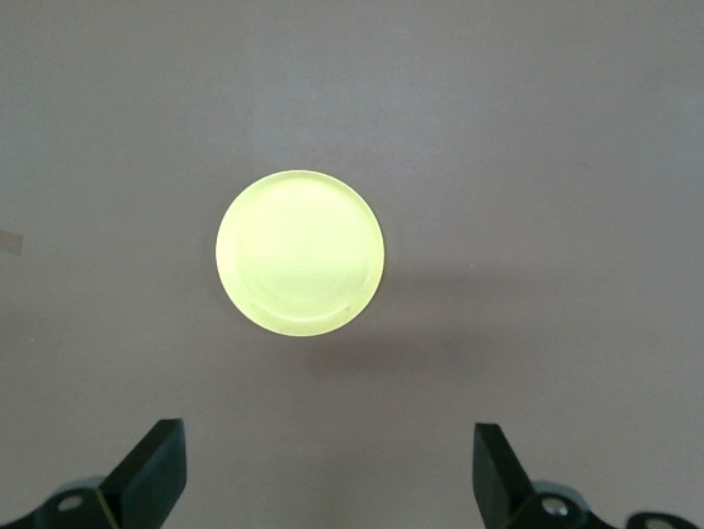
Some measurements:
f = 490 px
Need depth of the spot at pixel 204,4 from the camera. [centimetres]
Approximately 52.2 cm
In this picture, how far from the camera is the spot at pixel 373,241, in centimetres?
Approximately 55.3 cm
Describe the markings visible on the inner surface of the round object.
It has faint concentric rings.
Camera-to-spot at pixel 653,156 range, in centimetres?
Approximately 53.5 cm
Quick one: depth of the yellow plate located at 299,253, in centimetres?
Approximately 56.0 cm
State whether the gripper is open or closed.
The gripper is open, with its two fingers spread wide apart.
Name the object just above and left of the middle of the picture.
A yellow-green plate
